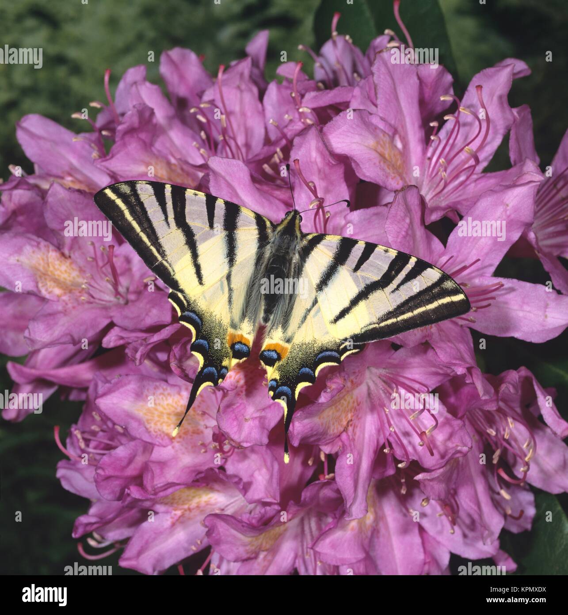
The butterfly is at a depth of 204mm.
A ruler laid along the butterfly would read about 70mm.
